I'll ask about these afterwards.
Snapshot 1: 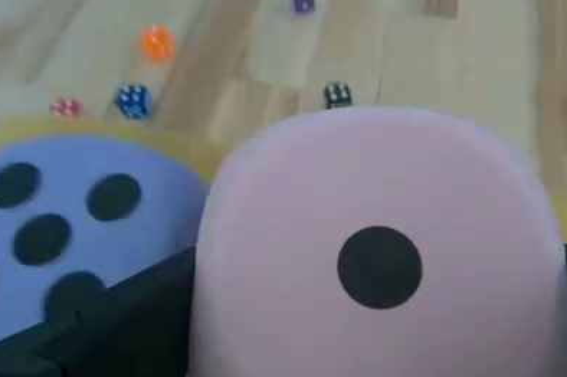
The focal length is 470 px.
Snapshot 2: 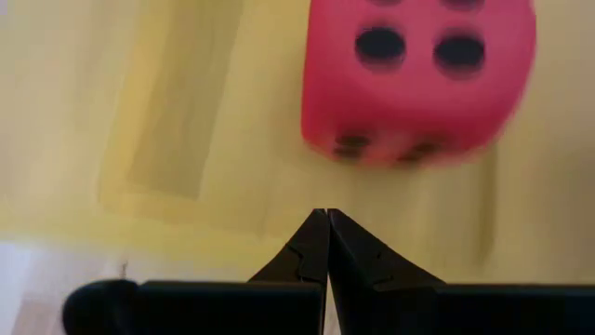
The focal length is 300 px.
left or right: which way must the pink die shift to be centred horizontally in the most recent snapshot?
Left
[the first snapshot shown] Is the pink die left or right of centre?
Right
